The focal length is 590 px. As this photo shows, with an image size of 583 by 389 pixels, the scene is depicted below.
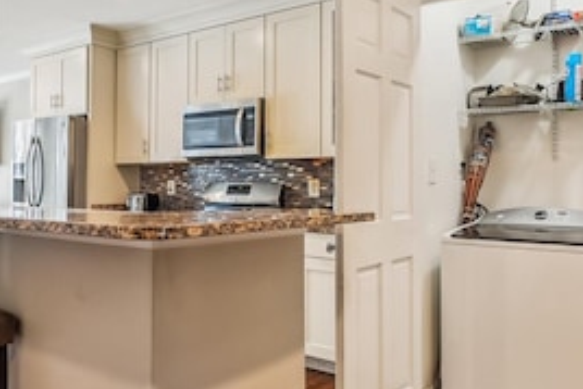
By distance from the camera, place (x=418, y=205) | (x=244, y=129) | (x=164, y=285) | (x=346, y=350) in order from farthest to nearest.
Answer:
1. (x=244, y=129)
2. (x=418, y=205)
3. (x=346, y=350)
4. (x=164, y=285)

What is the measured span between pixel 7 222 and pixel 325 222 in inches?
34.5

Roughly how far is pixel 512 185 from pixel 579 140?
386mm

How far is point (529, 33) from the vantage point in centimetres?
313

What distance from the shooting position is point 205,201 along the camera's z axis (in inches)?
186

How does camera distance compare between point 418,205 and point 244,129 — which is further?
point 244,129

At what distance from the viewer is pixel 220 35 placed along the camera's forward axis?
438cm

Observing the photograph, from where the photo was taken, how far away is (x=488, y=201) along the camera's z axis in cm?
346

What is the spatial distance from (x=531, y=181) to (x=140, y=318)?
99.6 inches

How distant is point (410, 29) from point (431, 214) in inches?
35.1

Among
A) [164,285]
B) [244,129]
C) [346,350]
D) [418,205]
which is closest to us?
[164,285]

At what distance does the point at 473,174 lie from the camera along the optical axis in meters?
3.33

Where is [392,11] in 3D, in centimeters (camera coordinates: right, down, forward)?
(39, -76, 253)

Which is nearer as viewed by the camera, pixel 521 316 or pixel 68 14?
pixel 521 316

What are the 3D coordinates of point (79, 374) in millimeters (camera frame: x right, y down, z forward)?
(-633, 533, 1650)

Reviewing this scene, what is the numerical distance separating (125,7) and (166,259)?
3.37 metres

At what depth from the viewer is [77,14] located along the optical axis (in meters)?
4.41

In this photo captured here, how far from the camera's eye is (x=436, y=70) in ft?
9.98

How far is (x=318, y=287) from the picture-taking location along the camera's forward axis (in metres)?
3.79

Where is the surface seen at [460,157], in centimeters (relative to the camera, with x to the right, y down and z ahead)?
(86, -20, 330)

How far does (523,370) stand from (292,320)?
130 centimetres

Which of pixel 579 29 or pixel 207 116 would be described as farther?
pixel 207 116

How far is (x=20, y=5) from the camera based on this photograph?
13.5 ft
